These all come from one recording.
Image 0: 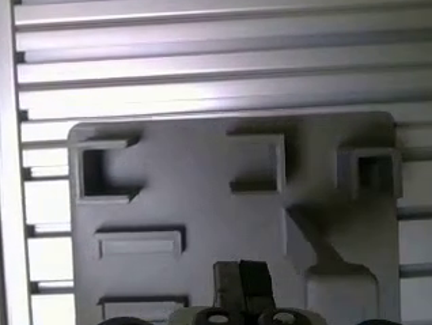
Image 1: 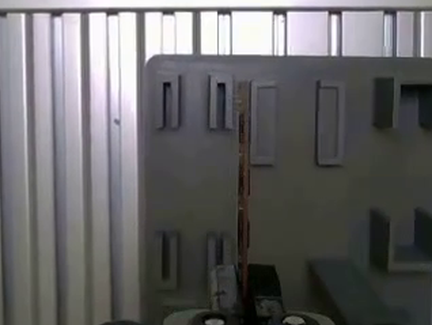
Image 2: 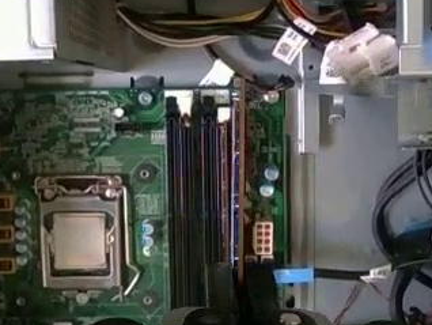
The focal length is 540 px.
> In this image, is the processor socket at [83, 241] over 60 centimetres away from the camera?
no
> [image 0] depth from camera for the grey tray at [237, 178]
It's about 35.7 centimetres away.
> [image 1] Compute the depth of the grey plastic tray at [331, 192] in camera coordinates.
38.5 centimetres, roughly.
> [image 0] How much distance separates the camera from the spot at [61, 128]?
I'd estimate 36.1 centimetres.
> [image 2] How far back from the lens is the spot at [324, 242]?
Roughly 33.9 centimetres from the viewpoint.
